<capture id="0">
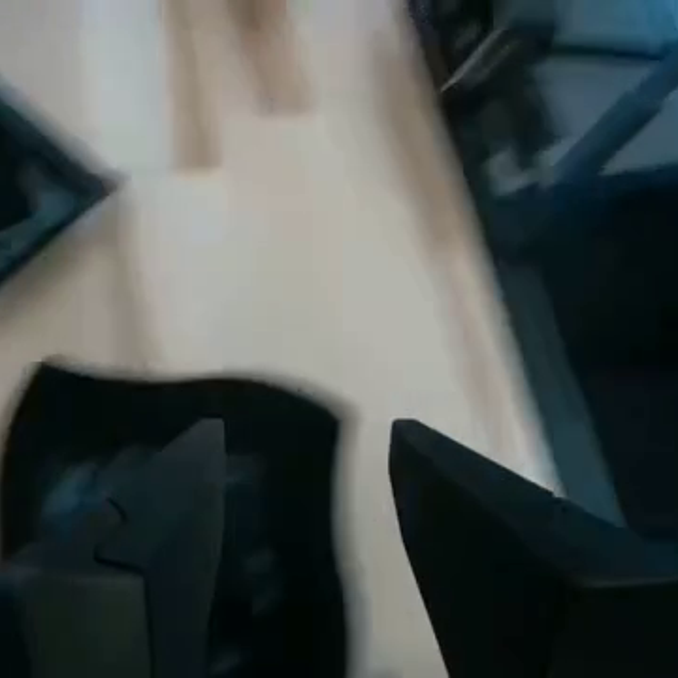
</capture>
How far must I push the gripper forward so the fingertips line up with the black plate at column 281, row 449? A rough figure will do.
Estimated 5 cm.
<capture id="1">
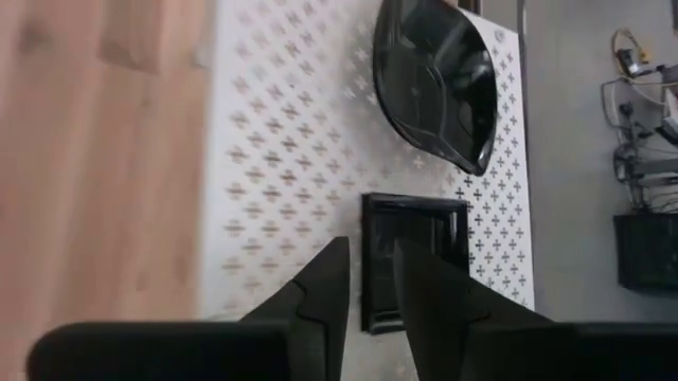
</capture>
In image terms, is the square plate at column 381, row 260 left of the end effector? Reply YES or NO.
NO
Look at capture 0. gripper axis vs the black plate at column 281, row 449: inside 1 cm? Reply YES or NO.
NO
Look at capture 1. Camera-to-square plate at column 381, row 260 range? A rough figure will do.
Roughly 17 cm from the viewpoint.
